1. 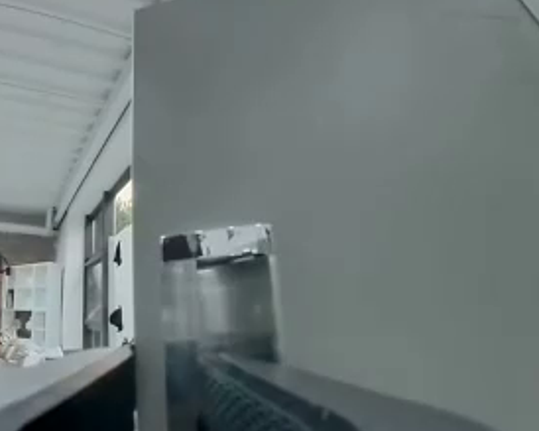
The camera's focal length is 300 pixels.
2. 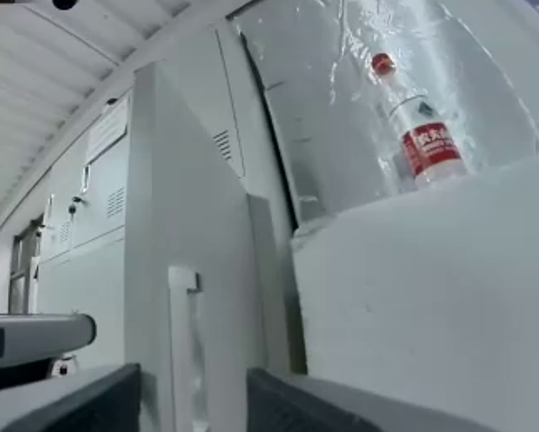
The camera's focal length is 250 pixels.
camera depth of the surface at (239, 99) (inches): 17
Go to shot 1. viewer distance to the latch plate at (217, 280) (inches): 4
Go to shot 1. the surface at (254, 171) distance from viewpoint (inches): 5
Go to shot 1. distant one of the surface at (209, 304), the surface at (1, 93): surface at (1, 93)
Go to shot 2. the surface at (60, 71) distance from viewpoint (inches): 51
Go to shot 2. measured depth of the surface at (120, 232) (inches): 19
